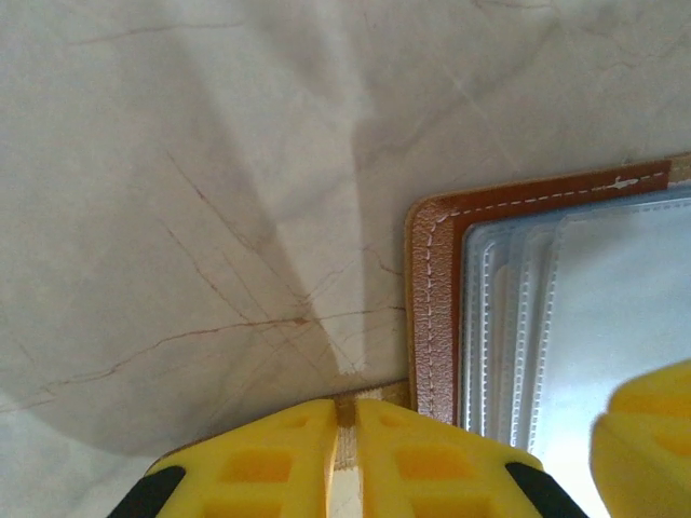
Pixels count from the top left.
the point at (66, 192) depth from viewpoint (centimeters)	6.5
nearer the camera, the point at (466, 440) or the thin tan strip near (346, 414)	point at (466, 440)
the point at (379, 392) vs the point at (174, 463) closest	point at (174, 463)
depth of the point at (384, 399) (centimeters)	9.3
distance between the thin tan strip near (346, 414) and the point at (174, 463) (centimeters)	4.0
the point at (326, 205) distance from lens (centimeters)	7.5
camera range to the point at (452, 72) (centimeters)	7.2
